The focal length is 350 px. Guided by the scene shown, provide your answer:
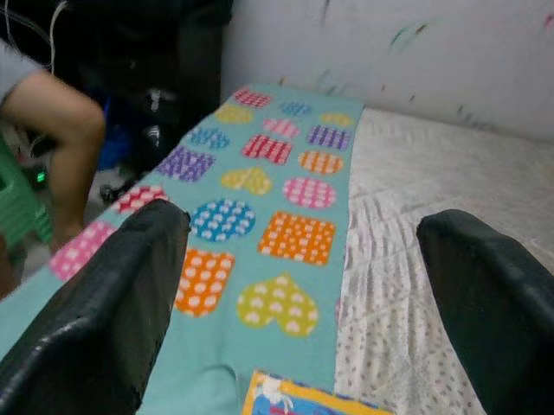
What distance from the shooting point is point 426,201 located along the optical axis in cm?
87.6

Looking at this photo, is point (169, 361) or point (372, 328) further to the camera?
point (372, 328)

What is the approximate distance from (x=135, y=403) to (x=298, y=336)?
475 millimetres

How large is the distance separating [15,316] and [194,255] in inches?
10.28

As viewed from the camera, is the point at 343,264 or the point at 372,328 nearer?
the point at 372,328

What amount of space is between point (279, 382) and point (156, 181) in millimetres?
528

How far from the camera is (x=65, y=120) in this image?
34.58 inches

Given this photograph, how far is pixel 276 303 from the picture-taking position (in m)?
0.560

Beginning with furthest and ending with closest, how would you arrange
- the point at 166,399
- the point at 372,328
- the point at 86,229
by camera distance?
the point at 86,229
the point at 372,328
the point at 166,399

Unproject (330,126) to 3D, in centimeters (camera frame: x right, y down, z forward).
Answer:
(17.4, -25.6, 118.5)

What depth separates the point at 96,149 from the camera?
94.8 centimetres

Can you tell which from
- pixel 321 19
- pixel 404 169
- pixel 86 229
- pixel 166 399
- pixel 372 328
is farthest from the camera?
pixel 321 19

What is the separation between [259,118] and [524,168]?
0.856 metres

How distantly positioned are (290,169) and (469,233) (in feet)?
2.784

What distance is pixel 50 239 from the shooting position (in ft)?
3.633

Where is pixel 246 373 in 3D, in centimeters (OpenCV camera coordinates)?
(-4.1, 21.8, 45.1)

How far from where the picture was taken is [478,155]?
45.63 inches

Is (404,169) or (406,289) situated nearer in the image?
(406,289)

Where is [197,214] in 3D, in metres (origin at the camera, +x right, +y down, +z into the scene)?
(-0.164, 0.024, 0.722)

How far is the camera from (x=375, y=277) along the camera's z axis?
25.03 inches

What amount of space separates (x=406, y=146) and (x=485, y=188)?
0.273 m

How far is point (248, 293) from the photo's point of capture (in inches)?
22.40

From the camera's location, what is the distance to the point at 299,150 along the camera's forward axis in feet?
3.342
